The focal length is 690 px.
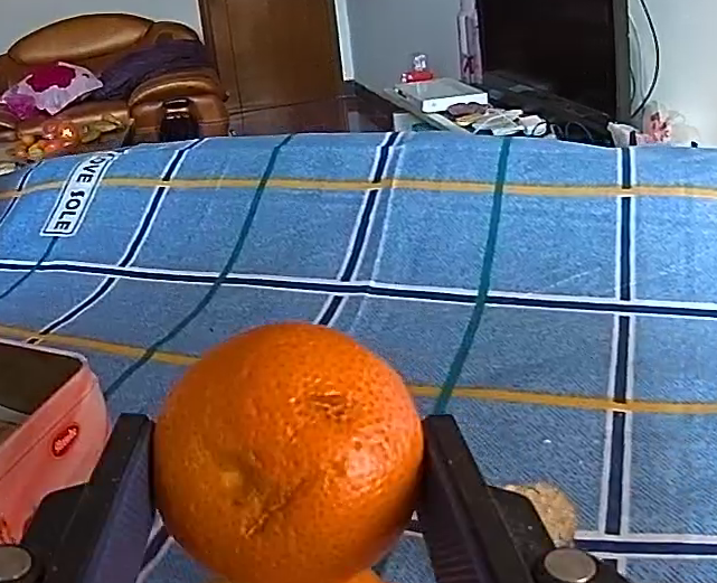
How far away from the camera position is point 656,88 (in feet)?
5.206

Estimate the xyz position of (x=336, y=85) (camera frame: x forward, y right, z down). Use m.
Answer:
(4.518, -0.137, -1.390)

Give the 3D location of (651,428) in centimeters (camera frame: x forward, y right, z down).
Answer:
(26.6, 12.3, 5.7)

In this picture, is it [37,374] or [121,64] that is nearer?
[37,374]

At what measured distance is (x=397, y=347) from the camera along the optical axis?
0.340m

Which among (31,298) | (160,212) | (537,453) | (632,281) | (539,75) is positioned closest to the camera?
(537,453)

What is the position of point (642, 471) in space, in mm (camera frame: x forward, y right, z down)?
(245, 111, 70)

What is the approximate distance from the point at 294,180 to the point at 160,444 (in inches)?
13.95

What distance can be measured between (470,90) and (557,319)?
2.047m

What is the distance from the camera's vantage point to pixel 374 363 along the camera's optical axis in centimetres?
11.4

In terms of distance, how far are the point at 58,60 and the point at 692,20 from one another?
10.776 ft

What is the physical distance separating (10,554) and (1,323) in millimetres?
363

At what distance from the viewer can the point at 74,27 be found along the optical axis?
3545 millimetres

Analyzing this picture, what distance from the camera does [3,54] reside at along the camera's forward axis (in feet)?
11.529

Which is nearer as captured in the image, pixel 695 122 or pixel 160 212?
pixel 160 212

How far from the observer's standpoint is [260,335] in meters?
0.115

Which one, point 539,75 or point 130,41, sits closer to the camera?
point 539,75

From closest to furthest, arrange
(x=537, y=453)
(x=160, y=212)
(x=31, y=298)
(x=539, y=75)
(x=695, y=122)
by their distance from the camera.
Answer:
(x=537, y=453)
(x=31, y=298)
(x=160, y=212)
(x=695, y=122)
(x=539, y=75)

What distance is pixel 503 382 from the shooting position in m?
0.307

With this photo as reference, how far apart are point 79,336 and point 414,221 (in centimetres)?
20.7

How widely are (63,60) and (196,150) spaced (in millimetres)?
3536

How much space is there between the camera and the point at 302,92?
175.81 inches

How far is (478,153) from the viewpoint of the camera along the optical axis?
42.5cm
